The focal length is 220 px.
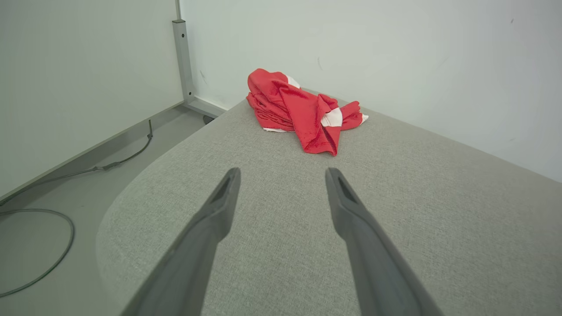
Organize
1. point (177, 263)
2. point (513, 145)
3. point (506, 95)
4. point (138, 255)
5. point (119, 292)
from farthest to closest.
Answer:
1. point (513, 145)
2. point (506, 95)
3. point (138, 255)
4. point (119, 292)
5. point (177, 263)

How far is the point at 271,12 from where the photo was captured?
617mm

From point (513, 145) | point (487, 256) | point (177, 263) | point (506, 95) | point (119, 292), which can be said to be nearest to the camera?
point (177, 263)

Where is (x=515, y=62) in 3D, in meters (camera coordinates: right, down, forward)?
(0.530, -0.201, 0.447)

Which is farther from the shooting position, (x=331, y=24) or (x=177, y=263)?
(x=331, y=24)

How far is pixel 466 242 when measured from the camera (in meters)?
0.241

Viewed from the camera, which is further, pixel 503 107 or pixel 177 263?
pixel 503 107

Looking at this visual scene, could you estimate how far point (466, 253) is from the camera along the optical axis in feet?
0.761

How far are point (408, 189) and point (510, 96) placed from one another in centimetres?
46.1

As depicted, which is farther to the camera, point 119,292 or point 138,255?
point 138,255

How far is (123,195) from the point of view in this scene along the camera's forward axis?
0.262 meters

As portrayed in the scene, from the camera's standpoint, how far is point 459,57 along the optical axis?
1.605ft

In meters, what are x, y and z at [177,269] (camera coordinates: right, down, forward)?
(-0.029, 0.033, 0.060)

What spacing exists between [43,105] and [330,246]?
0.694 meters

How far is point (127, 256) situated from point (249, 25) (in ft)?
2.227

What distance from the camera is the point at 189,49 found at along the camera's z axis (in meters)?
0.808

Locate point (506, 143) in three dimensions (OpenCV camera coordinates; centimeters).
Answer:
(59.7, -2.3, 53.3)

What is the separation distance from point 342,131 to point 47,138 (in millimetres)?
706

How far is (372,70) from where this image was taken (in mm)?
584

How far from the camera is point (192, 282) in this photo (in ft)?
0.201

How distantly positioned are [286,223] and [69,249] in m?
0.600

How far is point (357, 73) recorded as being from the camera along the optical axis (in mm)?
605

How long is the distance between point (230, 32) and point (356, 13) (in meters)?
0.399
